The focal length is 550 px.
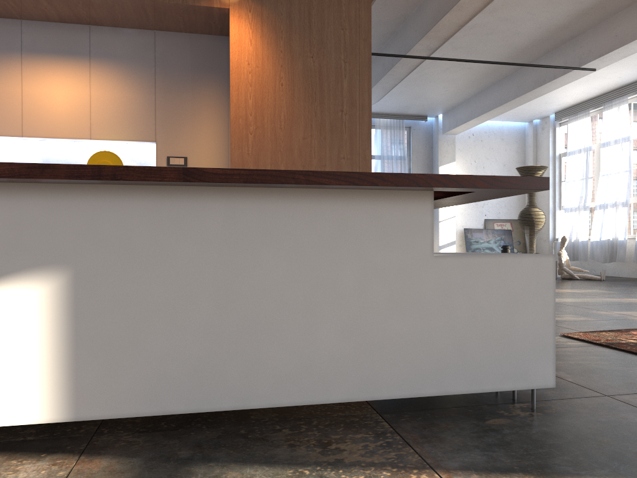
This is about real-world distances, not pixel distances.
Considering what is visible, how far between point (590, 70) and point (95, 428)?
857 cm

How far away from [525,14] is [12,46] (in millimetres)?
6510

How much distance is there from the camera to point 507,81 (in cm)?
1073

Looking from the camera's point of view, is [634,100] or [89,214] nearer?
[89,214]

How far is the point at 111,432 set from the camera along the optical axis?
6.80ft

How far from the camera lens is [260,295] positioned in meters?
2.00

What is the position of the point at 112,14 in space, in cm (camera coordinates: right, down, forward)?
(-172, -177, 413)

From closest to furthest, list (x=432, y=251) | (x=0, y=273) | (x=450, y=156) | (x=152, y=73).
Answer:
(x=0, y=273) → (x=432, y=251) → (x=152, y=73) → (x=450, y=156)

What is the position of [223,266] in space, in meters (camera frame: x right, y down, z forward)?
(-0.43, 0.05, 1.97)

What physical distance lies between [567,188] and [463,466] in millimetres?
12788

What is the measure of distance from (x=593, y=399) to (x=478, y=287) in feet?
2.74

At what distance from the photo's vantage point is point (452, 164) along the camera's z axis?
14036 mm

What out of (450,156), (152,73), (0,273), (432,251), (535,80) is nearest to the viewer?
(0,273)

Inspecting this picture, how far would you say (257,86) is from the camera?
4.07m

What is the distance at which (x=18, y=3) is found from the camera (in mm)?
3937

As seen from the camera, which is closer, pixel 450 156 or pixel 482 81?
pixel 482 81

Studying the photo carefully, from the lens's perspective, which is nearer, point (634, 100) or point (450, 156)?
point (634, 100)

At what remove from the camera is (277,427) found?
212cm

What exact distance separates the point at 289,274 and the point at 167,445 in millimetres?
736

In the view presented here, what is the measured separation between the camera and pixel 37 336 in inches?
72.3

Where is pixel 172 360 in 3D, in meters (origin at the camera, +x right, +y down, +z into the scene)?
(-0.60, 0.38, 1.94)

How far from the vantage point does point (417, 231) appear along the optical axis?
2.14 meters

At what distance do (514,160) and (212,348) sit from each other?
14.1m
